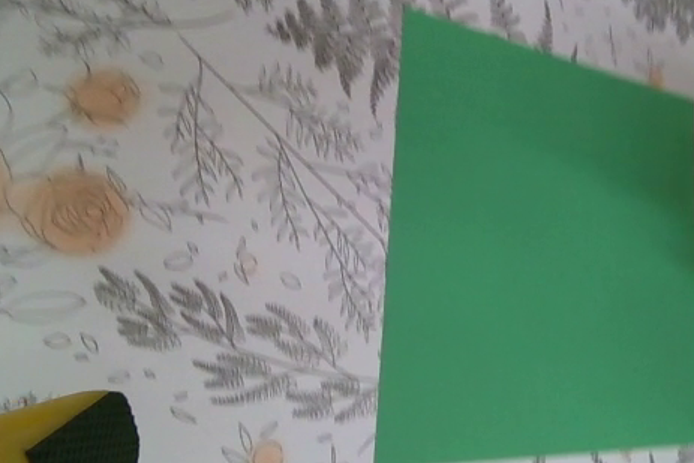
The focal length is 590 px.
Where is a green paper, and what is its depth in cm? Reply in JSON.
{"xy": [543, 312], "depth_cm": 26.7}
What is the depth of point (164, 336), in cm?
19.3
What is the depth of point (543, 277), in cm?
27.0
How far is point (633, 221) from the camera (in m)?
0.302
